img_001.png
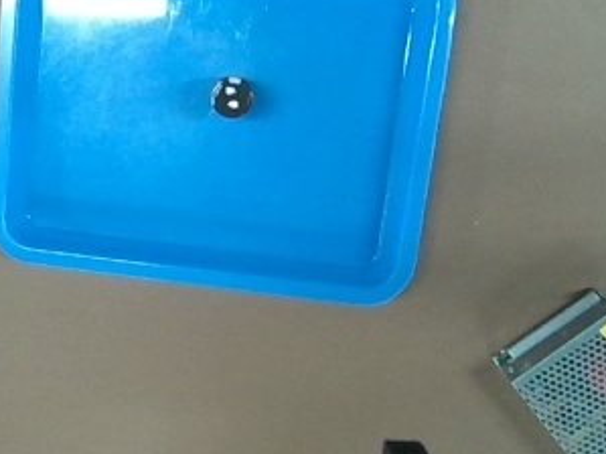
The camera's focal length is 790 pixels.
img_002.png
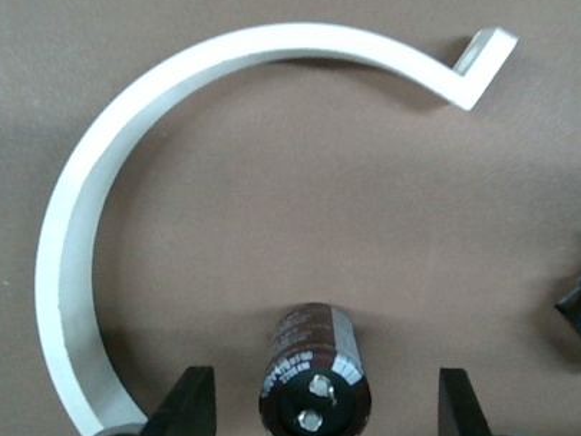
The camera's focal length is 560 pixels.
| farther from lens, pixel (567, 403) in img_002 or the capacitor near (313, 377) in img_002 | pixel (567, 403) in img_002 |
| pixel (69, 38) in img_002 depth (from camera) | 18.4 cm |
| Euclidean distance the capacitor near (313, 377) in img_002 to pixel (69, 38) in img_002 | 13.0 cm |
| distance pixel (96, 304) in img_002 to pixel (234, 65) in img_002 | 9.2 cm |
